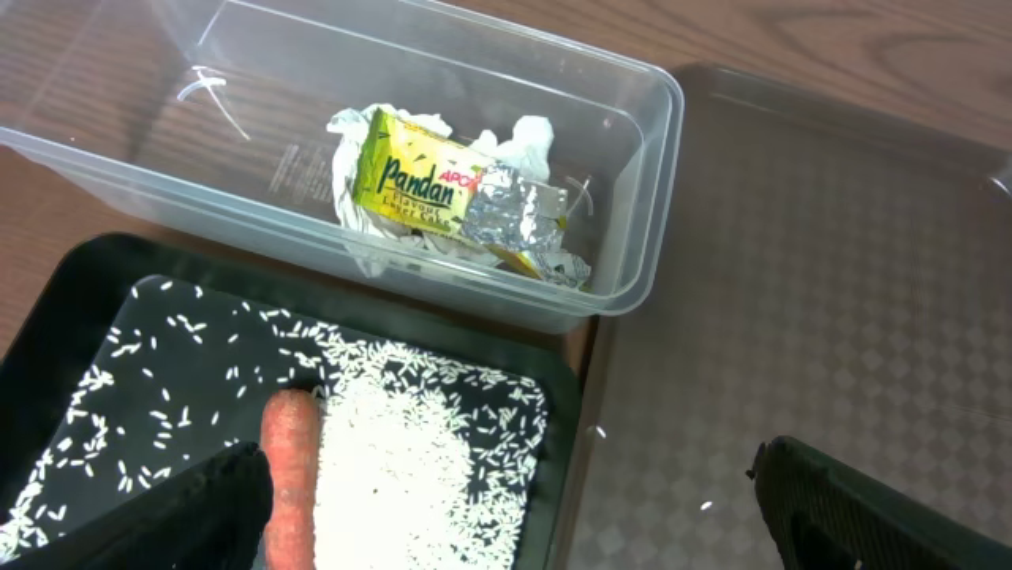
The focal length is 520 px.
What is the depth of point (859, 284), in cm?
33.6
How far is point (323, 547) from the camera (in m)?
0.254
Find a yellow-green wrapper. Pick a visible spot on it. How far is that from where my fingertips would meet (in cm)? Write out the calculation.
Where the fingertips would meet: at (504, 468), depth ≈ 9.5 cm
Yellow-green wrapper: at (419, 171), depth ≈ 27.9 cm
Ahead = object depth - fingertip depth = 27.9 - 9.5 = 18.4 cm
Right of the fingertips ≈ -4.8 cm
Down from the fingertips ≈ -9.6 cm
Straight-line distance = sqrt(ahead^2 + right^2 + down^2) = sqrt(18.4^2 + (-4.8)^2 + (-9.6)^2) = 21.3 cm
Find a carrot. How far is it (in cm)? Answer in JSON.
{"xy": [290, 426], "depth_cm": 25.2}
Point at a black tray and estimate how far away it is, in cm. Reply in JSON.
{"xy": [79, 306], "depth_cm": 26.4}
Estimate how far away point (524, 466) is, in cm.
28.1
